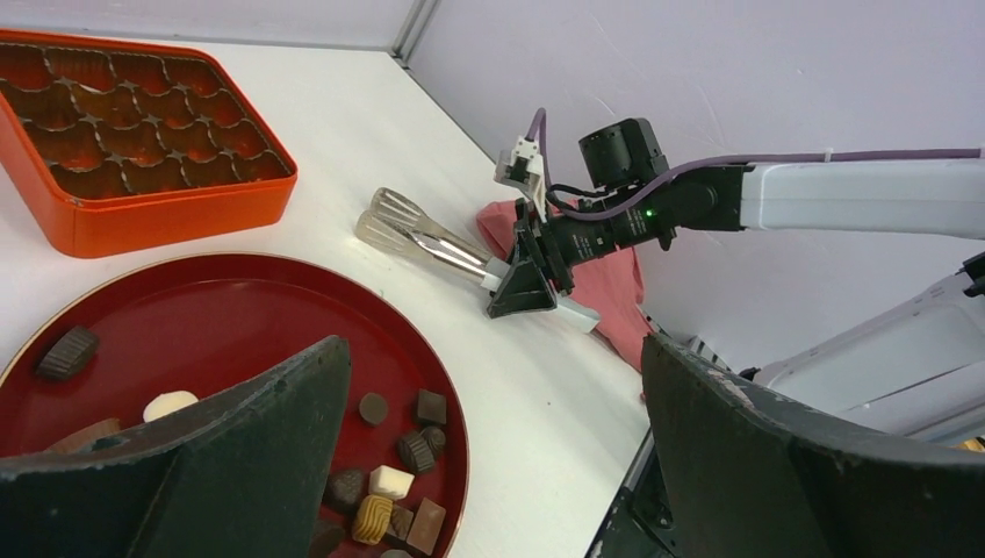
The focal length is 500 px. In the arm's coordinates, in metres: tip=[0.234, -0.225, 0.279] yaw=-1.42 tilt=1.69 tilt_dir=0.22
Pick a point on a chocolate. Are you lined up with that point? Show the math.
Chocolate: pixel (415, 453)
Going straight down, the gripper lands: below the picture
Gap right in the picture ≈ 0.070 m
Gap up in the picture ≈ 0.098 m
Picture right, in the arm's axes = (cos(yaw), sin(yaw)) = (cos(-1.42), sin(-1.42)) = (0.150, -0.989)
Picture up, in the arm's axes = (-sin(yaw), cos(yaw)) = (0.989, 0.150)
Move = gap right · picture right + gap up · picture up = 0.070 · (0.150, -0.989) + 0.098 · (0.989, 0.150) = (0.107, -0.055) m
Goal = tip + move = (0.234, -0.225) + (0.107, -0.055) = (0.341, -0.280) m
Length of the move = √(0.107² + (-0.055)²) = 0.120 m
Lined up (within 0.02 m)? 0.120 ≥ 0.02, so no
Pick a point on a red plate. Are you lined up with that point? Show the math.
Red plate: pixel (203, 319)
Going straight down, the gripper lands: below the picture
Gap right in the picture ≈ -0.110 m
Gap up in the picture ≈ 0.165 m
Picture right, in the arm's axes = (cos(yaw), sin(yaw)) = (cos(-1.42), sin(-1.42)) = (0.150, -0.989)
Picture up, in the arm's axes = (-sin(yaw), cos(yaw)) = (0.989, 0.150)
Move = gap right · picture right + gap up · picture up = -0.110 · (0.150, -0.989) + 0.165 · (0.989, 0.150) = (0.147, 0.134) m
Goal = tip + move = (0.234, -0.225) + (0.147, 0.134) = (0.381, -0.091) m
Length of the move = √(0.147² + 0.134²) = 0.199 m
Lined up (within 0.02 m)? 0.199 ≥ 0.02, so no
